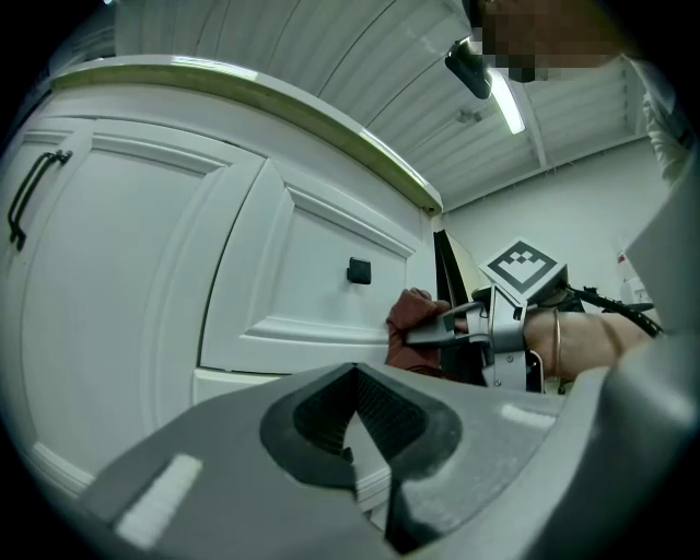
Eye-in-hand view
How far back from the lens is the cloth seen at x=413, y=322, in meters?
The cloth seen at x=413, y=322 sits about 0.176m away.

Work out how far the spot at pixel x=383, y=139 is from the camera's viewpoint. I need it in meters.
Roughly 1.829m from the viewpoint.

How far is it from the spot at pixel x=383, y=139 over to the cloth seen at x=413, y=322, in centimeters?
Roughly 261.1cm in a straight line.

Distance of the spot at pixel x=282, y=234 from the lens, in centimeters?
The spot at pixel x=282, y=234 sits about 15.9cm away.

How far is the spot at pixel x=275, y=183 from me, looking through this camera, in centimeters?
Approximately 15.8cm.

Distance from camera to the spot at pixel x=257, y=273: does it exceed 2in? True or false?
True

